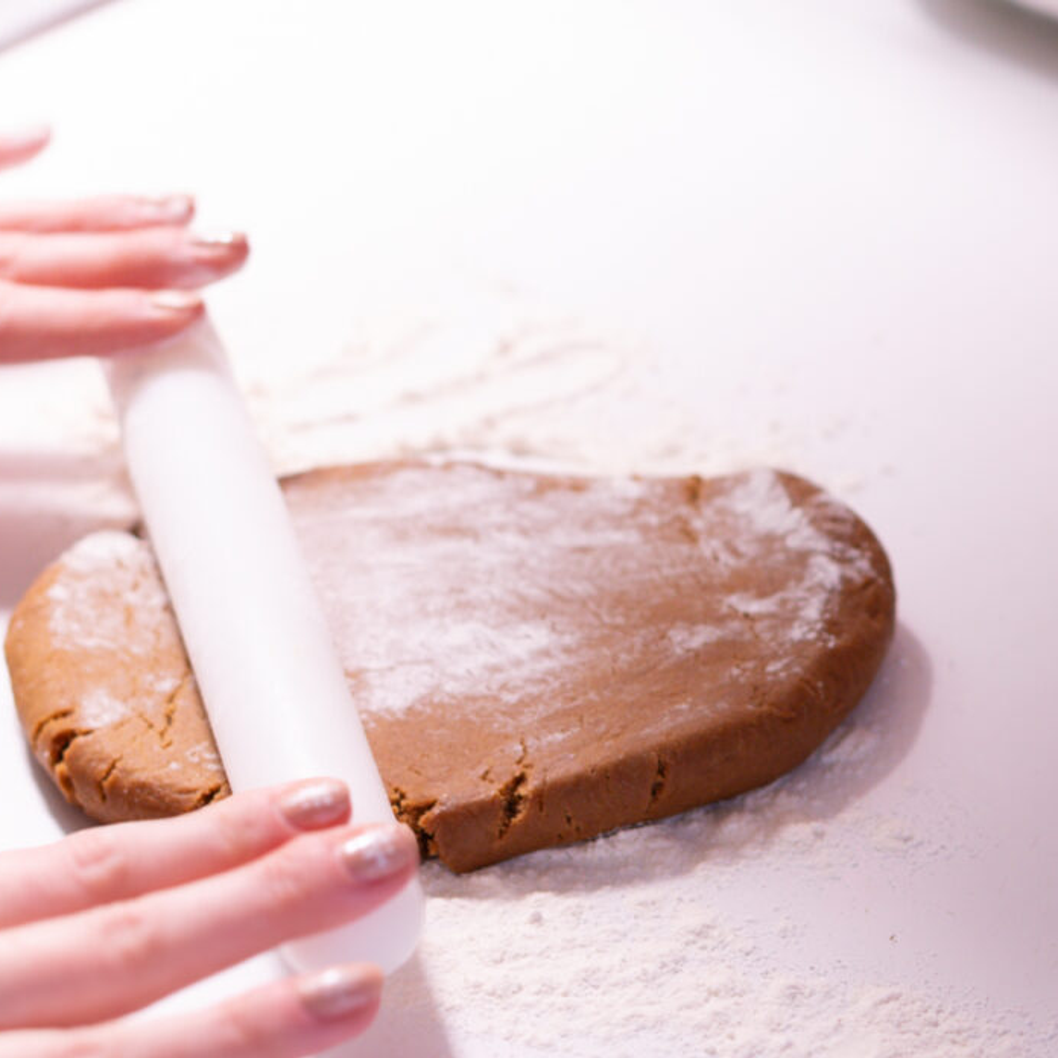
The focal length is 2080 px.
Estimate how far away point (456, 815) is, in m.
0.398
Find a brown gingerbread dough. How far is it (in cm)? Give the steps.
Location: (491, 651)
Edges: (12, 681), (891, 619)
Apparent span = √((891 − 12)² + (681 − 619)²) = 881 px
Real span ≈ 18.3 cm
Depth = focal length × real span / apparent span = 2080 × 18.3 / 881 = 43.2 cm
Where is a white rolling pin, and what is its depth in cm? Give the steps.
Location: (250, 607)
Edges: (155, 345), (385, 966)
Apparent span = √((385 − 155)² + (966 − 345)²) = 662 px
Real span ≈ 13.2 cm
Depth = focal length × real span / apparent span = 2080 × 13.2 / 662 = 41.5 cm
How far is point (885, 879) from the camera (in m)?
0.404
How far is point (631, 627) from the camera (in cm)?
43.6
